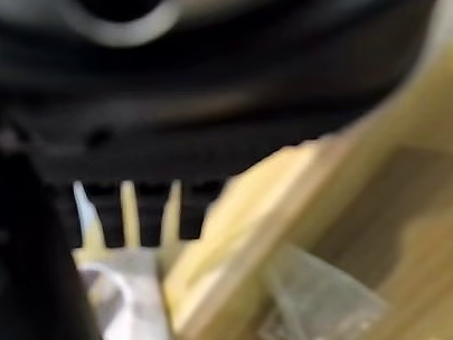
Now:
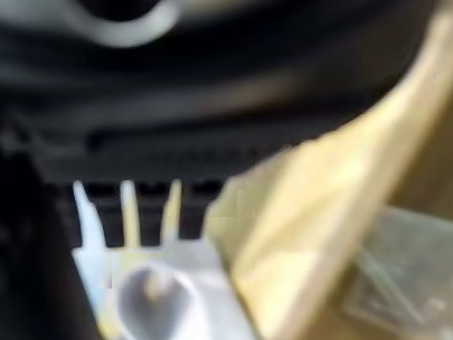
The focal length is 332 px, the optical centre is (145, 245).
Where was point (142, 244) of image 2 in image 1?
on the gripper
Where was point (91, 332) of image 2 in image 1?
on the gripper
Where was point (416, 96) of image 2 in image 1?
[286, 192]
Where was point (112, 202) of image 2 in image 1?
on the gripper
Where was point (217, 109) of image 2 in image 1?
on the gripper
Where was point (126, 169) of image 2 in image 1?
on the gripper
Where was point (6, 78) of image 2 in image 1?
on the gripper
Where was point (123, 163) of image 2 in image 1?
on the gripper
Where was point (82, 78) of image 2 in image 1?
on the gripper
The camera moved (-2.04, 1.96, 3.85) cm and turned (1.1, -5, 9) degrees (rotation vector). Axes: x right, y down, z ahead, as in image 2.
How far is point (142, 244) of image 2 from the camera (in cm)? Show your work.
Same point in image 1: it moves with the camera, so can't triangulate
Depth ≈ 17.0 cm
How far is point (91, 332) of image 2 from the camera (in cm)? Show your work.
Same point in image 1: it moves with the camera, so can't triangulate
Depth ≈ 6.7 cm
